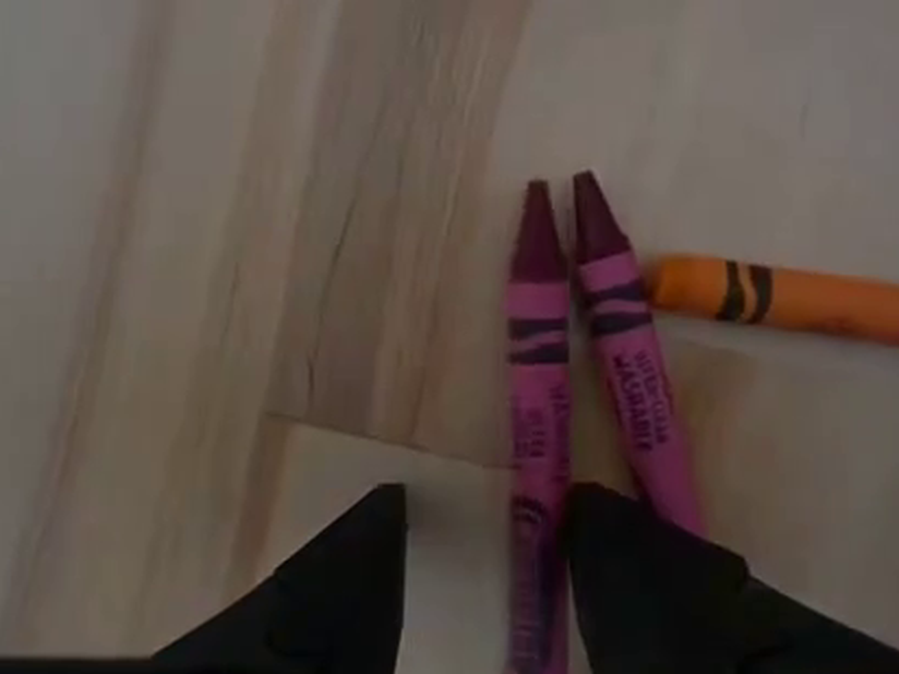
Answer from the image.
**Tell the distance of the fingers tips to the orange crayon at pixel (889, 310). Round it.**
That's about 6 cm.

